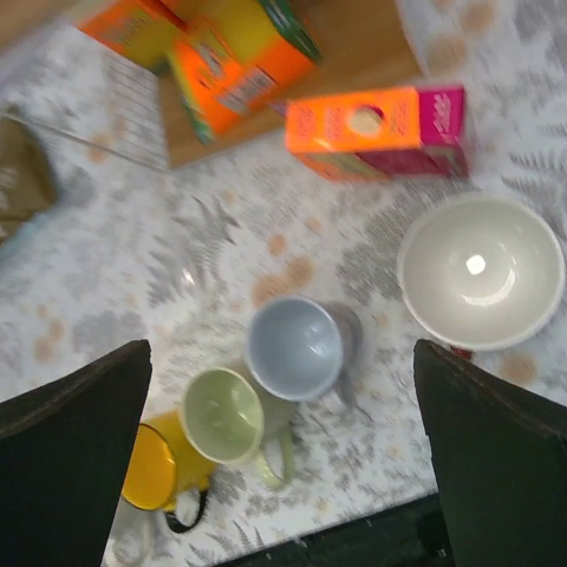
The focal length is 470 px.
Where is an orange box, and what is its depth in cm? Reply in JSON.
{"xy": [391, 132], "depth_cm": 33.4}
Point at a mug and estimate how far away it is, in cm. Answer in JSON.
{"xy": [230, 416], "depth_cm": 48.0}
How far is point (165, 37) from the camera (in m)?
0.477
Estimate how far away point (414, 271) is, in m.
0.368
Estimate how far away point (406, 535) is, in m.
0.433
